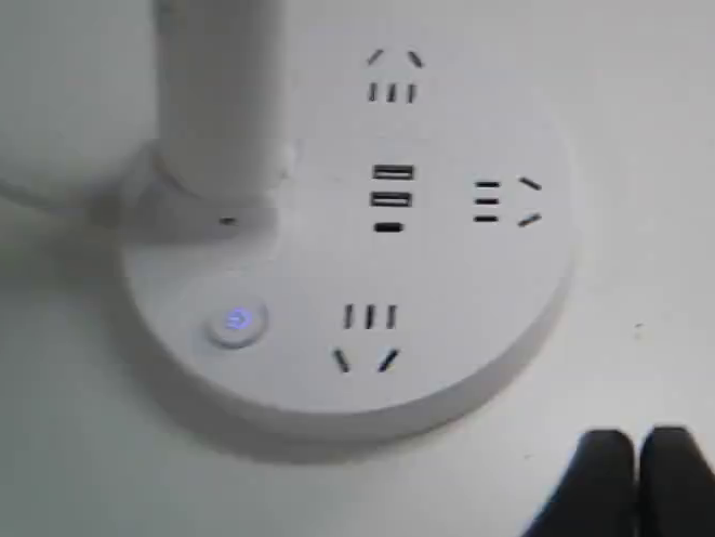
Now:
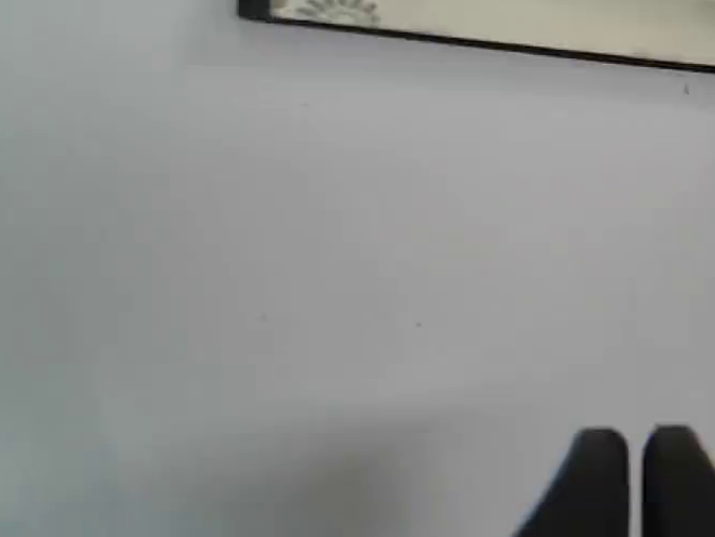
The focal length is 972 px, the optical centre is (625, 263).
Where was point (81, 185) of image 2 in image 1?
[603, 26]
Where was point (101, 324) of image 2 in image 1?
[618, 86]
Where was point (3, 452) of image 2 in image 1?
[577, 143]
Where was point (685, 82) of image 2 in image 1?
out of view
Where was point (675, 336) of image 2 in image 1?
out of view
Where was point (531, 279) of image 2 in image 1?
out of view
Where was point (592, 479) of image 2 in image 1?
on the gripper
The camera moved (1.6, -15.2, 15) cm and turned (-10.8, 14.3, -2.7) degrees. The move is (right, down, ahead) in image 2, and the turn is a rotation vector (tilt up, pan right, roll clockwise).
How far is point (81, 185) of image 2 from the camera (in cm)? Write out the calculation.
In image 1: (603, 26)
Lens distortion: small
With the camera's turn undone = (603, 26) rotated by (10.8, -14.3, 2.7) degrees = (360, -201)
Shift in y = -201 - 185 = -386 px
Pixels from centre = -201 - 263 = -464 px
Depth = (focal length × move down - pixels from centre × move ahead) / shift = (972 × (-15.2) - (-464) × 15) / (-386) = (-14774.4 - (-6960)) / (-386) = -7814.4 / (-386) = 20.2 cm
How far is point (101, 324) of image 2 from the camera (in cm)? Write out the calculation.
In image 1: (618, 86)
Lens distortion: small
With the camera's turn undone = (618, 86) rotated by (10.8, -14.3, 2.7) degrees = (376, -129)
Shift in y = -129 - 324 = -453 px
Pixels from centre = -129 - 263 = -392 px
Depth = (focal length × move down - pixels from centre × move ahead) / shift = (972 × (-15.2) - (-392) × 15) / (-453) = (-14774.4 - (-5880)) / (-453) = -8894.4 / (-453) = 19.6 cm
